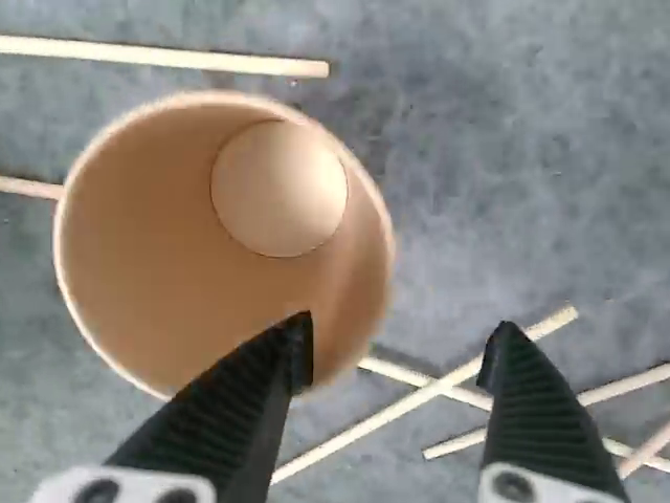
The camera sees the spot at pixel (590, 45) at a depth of 0.172 metres.
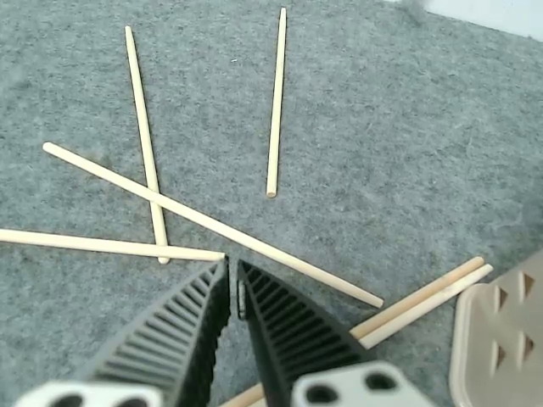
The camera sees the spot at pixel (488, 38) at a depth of 0.338 metres.
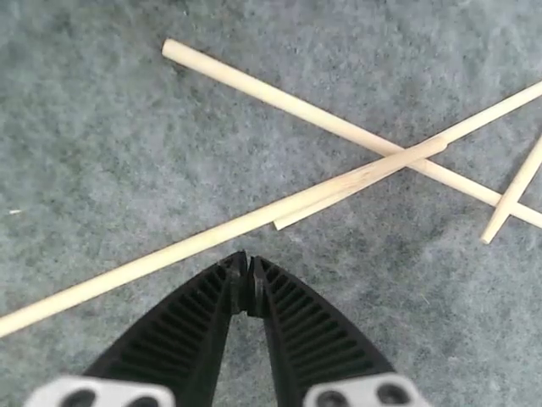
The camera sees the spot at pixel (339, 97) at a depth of 0.149 metres.
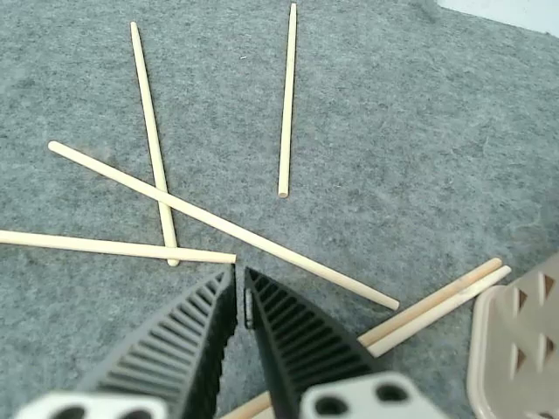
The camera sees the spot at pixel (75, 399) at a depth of 0.072 metres.
